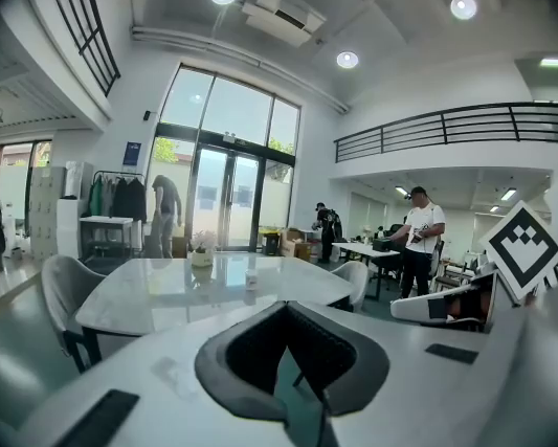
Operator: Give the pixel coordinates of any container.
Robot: 250,281
